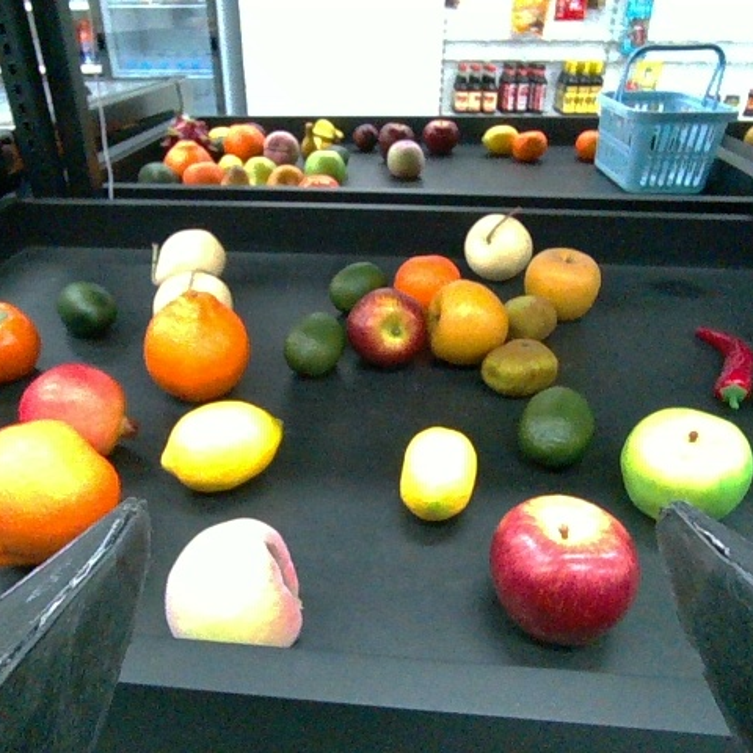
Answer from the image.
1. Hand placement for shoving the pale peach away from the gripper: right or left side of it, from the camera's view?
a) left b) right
b) right
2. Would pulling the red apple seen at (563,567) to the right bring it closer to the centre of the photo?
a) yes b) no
b) no
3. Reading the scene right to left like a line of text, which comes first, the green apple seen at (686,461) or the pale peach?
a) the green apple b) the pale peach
a) the green apple
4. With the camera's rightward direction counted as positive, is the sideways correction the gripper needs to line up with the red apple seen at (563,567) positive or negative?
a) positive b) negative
a) positive
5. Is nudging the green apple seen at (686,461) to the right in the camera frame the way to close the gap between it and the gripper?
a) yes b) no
b) no
